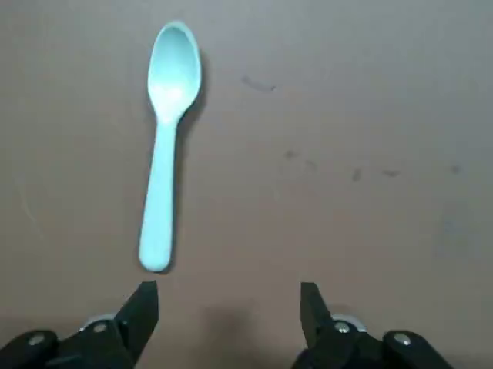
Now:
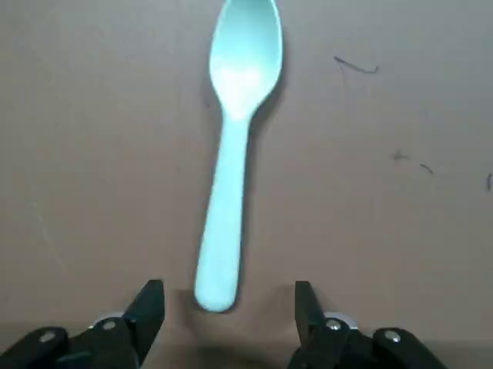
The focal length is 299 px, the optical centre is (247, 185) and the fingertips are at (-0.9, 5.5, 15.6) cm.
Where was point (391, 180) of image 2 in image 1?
[284, 172]
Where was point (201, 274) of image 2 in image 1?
[143, 242]
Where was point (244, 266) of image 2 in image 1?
[176, 236]
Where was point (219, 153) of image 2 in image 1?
[153, 149]
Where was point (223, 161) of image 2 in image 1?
[157, 156]
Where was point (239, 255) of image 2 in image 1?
[172, 227]
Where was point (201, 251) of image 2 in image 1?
[143, 225]
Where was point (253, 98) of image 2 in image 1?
[178, 108]
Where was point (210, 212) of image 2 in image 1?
[149, 196]
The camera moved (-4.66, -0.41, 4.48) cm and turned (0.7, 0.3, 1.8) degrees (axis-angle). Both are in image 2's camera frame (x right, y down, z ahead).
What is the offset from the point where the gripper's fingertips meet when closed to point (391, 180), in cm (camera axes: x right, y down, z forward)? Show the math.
Match in image 1: (284, 172)
Lens distortion: small
Corrected for the turn = (284, 172) rotated by (-0.7, -0.3, -1.8) degrees = (282, 175)
Shift in x = 282 - 391 = -109 px
Pixels from centre = 282 - 247 = 35 px
Depth = (focal length · move right - pixels from centre · move ahead) / shift = (299 · (-4.66) - 35 · 4.48) / (-109) = (-1393.34 - 156.8) / (-109) = -1550.14 / (-109) = 14.2 cm
Right of the camera = (x - centre x) · depth / focal length = (391 - 247) · 14.2 / 299 = 6.8 cm
Down from the camera = (y - centre y) · depth / focal length = (180 - 185) · 14.2 / 299 = -0.2 cm
From the fingertips = (right, down, depth) - fingertips = (6.8, -0.2, 14.2) - (-0.9, 5.5, 15.6) = (7.7, -5.7, -1.4) cm
Between the fingers? no
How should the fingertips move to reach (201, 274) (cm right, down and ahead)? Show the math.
Match in image 1: (143, 242)
Lens distortion: small
Corrected for the turn = (143, 242) rotated by (-0.7, -0.3, -1.8) degrees = (143, 249)
Shift in x = 143 - 201 = -58 px
Pixels from centre = 143 - 247 = -104 px
Depth = (focal length · move right - pixels from centre · move ahead) / shift = (299 · (-4.66) - (-104) · 4.48) / (-58) = (-1393.34 - (-465.92)) / (-58) = -927.42 / (-58) = 16.0 cm
Right of the camera = (x - centre x) · depth / focal length = (201 - 247) · 16.0 / 299 = -2.5 cm
Down from the camera = (y - centre y) · depth / focal length = (274 - 185) · 16.0 / 299 = 4.8 cm
From the fingertips = (right, down, depth) - fingertips = (-2.5, 4.8, 16.0) - (-0.9, 5.5, 15.6) = (-1.6, -0.7, 0.4) cm
Between the fingers? yes
